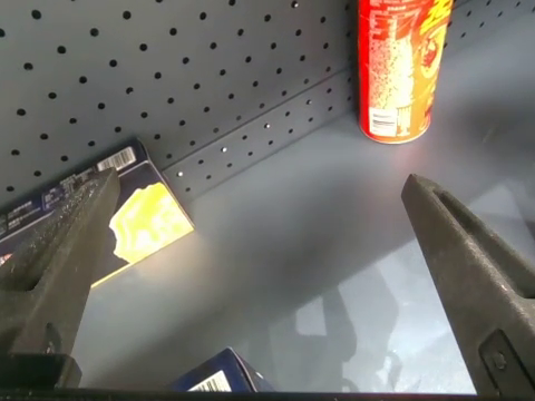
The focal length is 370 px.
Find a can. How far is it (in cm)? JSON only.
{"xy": [401, 23], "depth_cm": 26.8}
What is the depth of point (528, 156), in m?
0.319
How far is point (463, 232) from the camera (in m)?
0.095
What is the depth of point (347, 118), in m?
0.401
